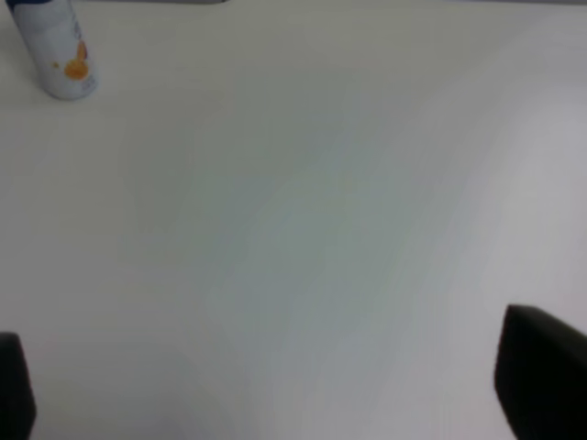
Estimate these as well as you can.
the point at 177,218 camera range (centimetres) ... 44.6
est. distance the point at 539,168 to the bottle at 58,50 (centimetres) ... 40.7
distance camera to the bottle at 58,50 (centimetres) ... 46.6
